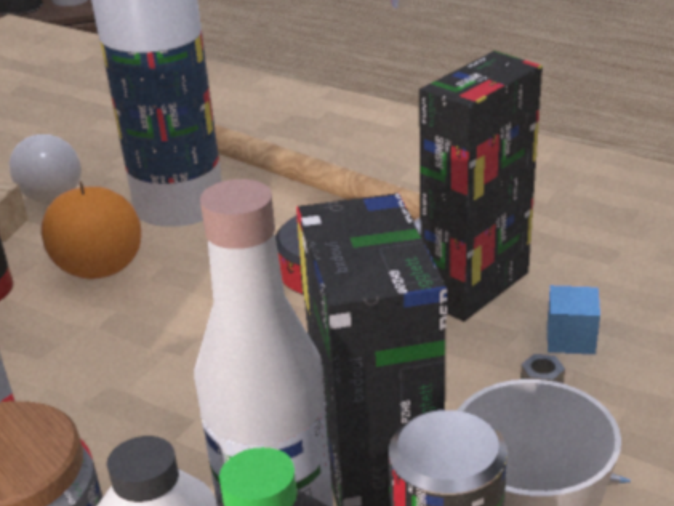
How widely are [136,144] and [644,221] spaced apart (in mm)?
415

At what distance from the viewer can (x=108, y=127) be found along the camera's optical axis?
1.052 metres

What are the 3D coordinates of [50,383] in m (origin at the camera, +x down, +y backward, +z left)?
(0.088, -0.727, 0.191)

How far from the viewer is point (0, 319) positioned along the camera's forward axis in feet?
2.600

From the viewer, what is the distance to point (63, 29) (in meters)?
1.270

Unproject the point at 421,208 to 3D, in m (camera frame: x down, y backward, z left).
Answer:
(-0.031, -0.738, -0.059)

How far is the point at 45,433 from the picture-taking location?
21.01 inches

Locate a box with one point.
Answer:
(370, 340)

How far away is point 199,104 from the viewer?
851 mm

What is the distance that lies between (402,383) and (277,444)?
7.6cm

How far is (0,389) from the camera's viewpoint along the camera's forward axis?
591 mm

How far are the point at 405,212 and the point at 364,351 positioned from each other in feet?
0.295

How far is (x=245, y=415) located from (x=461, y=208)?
277 millimetres

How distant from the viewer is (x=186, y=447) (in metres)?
0.665

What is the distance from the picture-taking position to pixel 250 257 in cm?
45.9
